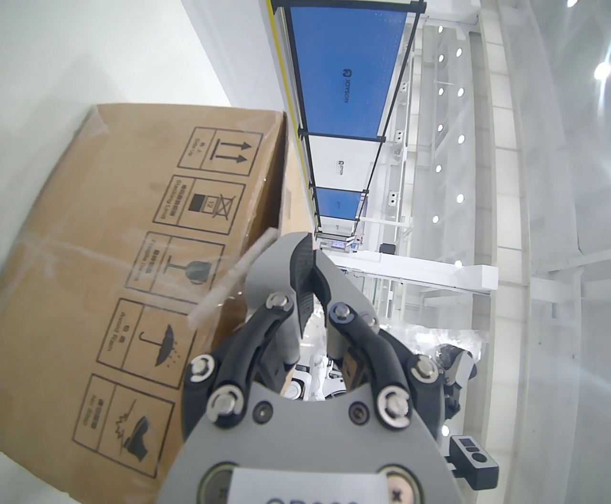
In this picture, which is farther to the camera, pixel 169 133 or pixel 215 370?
pixel 169 133

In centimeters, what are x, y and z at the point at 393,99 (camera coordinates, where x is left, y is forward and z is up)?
(-85.4, 234.6, 160.7)

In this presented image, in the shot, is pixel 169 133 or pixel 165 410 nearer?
pixel 165 410

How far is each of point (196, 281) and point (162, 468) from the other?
0.270ft

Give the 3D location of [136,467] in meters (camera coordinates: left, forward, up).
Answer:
(0.077, 0.091, -0.095)

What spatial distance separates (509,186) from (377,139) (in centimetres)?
373.9

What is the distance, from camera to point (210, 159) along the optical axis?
140mm

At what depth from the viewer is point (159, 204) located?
0.434 feet

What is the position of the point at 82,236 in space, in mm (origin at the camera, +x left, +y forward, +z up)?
(137, 129, 9)

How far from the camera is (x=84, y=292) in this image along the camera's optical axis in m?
0.118

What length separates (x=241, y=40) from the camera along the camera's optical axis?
140.4 cm

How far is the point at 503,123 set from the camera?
4751 millimetres

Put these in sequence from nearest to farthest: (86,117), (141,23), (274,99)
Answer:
(86,117) < (141,23) < (274,99)

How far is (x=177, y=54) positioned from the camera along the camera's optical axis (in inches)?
9.40

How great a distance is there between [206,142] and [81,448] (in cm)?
17.4

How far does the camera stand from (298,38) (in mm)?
1903

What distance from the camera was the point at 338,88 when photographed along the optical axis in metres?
2.305

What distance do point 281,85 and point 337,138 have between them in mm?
1077

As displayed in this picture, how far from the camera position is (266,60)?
1760 millimetres

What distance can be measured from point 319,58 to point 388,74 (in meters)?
0.657

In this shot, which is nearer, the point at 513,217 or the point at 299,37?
the point at 299,37

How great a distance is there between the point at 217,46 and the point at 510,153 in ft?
19.812

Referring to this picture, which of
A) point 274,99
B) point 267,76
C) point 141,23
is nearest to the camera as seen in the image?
point 141,23
